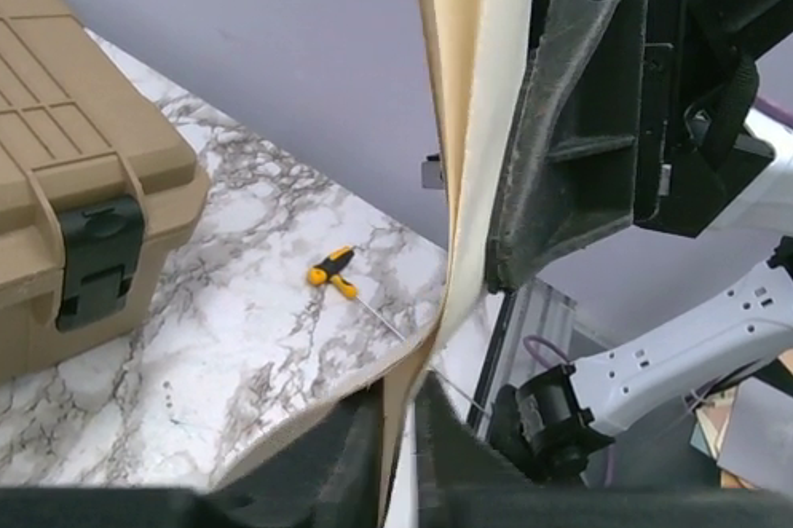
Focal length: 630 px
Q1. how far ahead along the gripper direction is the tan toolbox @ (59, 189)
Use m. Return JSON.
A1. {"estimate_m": 0.205}

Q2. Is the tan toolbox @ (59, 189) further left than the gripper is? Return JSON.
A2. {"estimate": true}

